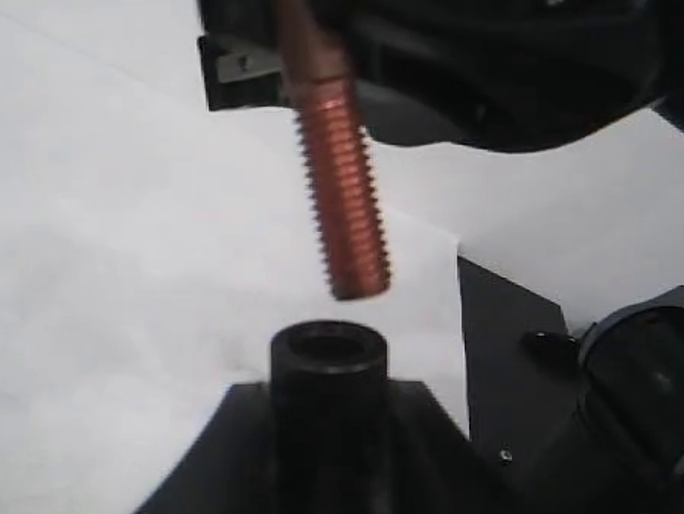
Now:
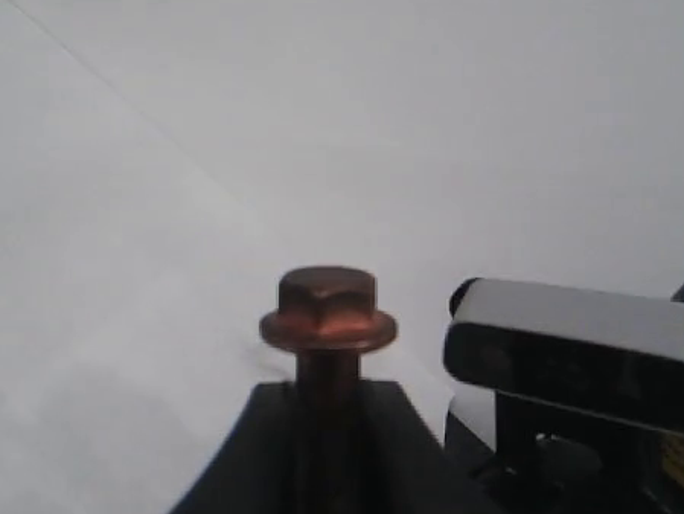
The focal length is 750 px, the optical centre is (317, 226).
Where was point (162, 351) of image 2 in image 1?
[162, 254]
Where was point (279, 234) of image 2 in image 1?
[253, 135]
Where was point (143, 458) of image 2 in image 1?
[165, 342]
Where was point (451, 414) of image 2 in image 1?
[463, 259]
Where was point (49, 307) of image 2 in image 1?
[45, 237]
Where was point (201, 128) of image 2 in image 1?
[151, 55]
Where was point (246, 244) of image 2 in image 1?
[223, 152]
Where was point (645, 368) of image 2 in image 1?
moved
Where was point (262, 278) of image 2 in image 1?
[246, 177]
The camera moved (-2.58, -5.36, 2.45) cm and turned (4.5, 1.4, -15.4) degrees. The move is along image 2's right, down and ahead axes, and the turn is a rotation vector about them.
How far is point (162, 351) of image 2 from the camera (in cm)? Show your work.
In image 1: (162, 254)
Lens distortion: small
Corrected for the turn = (162, 254) rotated by (-4.5, -1.4, 15.4) degrees = (133, 268)
Shift in y = 268 - 351 = -83 px
Pixels from centre = 268 - 226 = 42 px
Depth = (focal length * move down - pixels from centre * move ahead) / shift = (750 * (-5.36) - 42 * 2.45) / (-83) = (-4020 - 102.9) / (-83) = -4122.9 / (-83) = 49.7 cm
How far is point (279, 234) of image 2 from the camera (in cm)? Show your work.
In image 1: (253, 135)
Lens distortion: small
Corrected for the turn = (253, 135) rotated by (-4.5, -1.4, 15.4) degrees = (254, 177)
Shift in y = 177 - 234 = -57 px
Pixels from centre = 177 - 226 = -49 px
Depth = (focal length * move down - pixels from centre * move ahead) / shift = (750 * (-5.36) - (-49) * 2.45) / (-57) = (-4020 - (-120.05)) / (-57) = -3899.95 / (-57) = 68.4 cm
